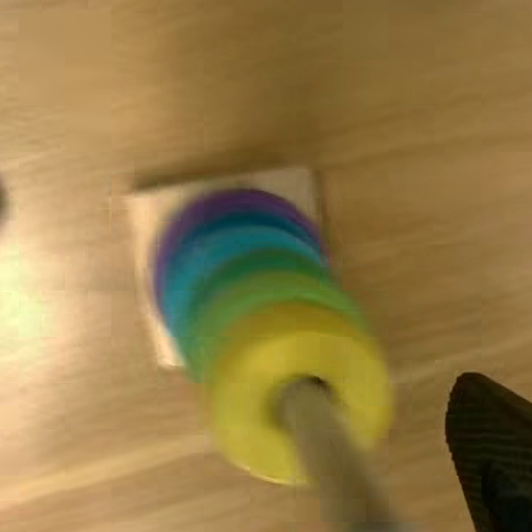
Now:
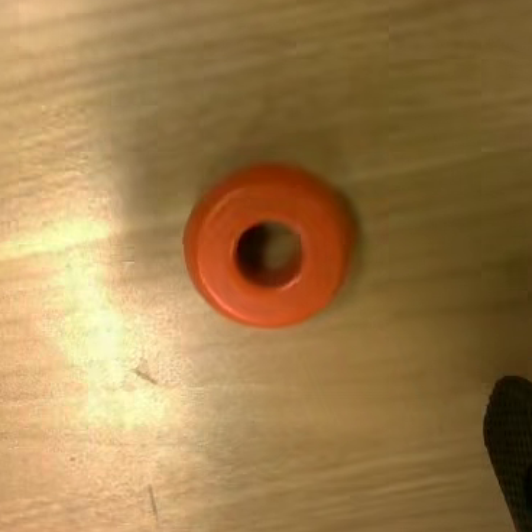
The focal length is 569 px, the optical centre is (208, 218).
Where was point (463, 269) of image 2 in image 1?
[68, 220]
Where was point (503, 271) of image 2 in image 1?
[92, 219]
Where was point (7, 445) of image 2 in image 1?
out of view
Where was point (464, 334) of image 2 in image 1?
[76, 259]
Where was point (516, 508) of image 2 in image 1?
on the gripper
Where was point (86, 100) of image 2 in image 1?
out of view
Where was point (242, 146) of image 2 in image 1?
out of view
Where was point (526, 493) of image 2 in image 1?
on the gripper
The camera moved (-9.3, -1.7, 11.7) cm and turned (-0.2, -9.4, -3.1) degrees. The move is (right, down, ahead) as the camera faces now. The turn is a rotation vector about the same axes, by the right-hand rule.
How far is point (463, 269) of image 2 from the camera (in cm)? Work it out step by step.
In image 1: (68, 220)
Lens distortion: small
Without the rotation = (68, 220) rotated by (0.2, 9.4, 3.1) degrees = (164, 213)
Parallax in x = 164 - 463 = -299 px
Pixels from centre = 164 - 208 = -44 px
Depth = (focal length · move right - pixels from centre · move ahead) / parallax = (569 · (-9.3) - (-44) · 11.7) / (-299) = (-5291.7 - (-514.8)) / (-299) = -4776.9 / (-299) = 16.0 cm
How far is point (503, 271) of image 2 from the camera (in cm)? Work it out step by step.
In image 1: (92, 219)
Lens distortion: small
Without the rotation = (92, 219) rotated by (0.2, 9.4, 3.1) degrees = (187, 213)
Parallax in x = 187 - 503 = -316 px
Pixels from centre = 187 - 208 = -21 px
Depth = (focal length · move right - pixels from centre · move ahead) / parallax = (569 · (-9.3) - (-21) · 11.7) / (-316) = (-5291.7 - (-245.7)) / (-316) = -5046 / (-316) = 16.0 cm
